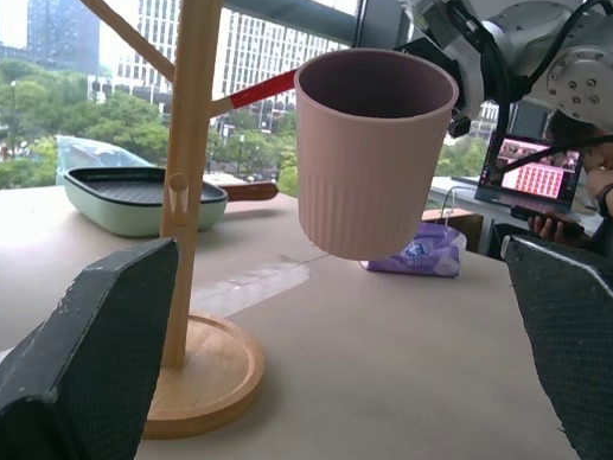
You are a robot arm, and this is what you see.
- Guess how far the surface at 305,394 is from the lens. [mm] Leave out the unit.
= 322
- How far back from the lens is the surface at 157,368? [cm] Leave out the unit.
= 8.6
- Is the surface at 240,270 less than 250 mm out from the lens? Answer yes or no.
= no
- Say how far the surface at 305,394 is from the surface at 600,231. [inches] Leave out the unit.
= 38.7
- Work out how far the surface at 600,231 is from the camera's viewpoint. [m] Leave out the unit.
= 1.044
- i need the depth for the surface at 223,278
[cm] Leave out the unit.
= 49.1
